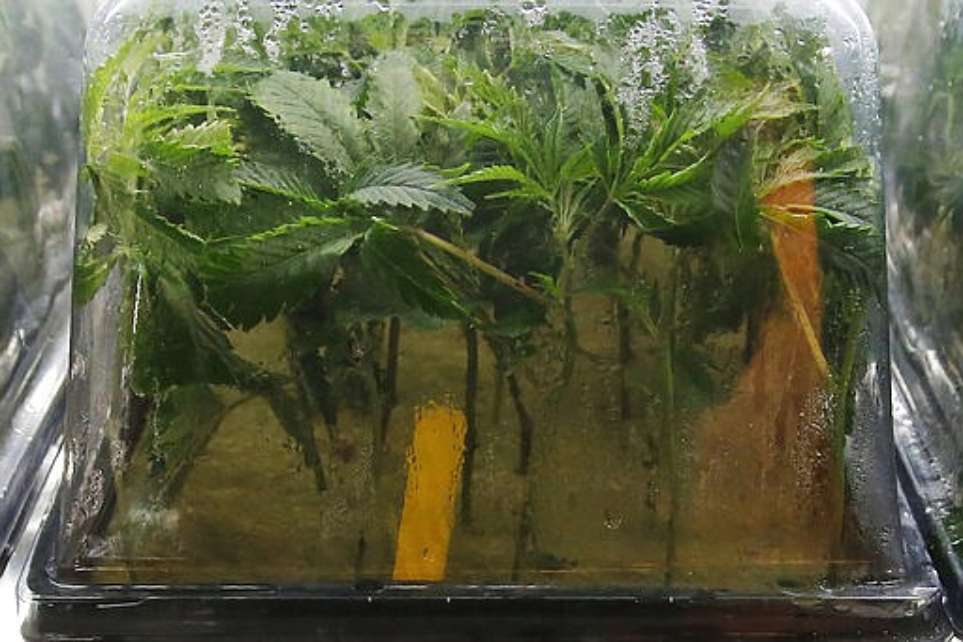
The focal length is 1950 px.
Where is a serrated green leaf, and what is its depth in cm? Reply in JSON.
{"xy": [275, 268], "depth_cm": 60.2}
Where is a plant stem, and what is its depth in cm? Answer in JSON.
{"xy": [670, 422], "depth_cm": 63.7}
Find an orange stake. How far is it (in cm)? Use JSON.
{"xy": [431, 494], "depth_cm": 63.6}
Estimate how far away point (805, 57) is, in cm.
66.4
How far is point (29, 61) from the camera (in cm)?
81.4
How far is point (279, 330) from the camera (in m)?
0.624
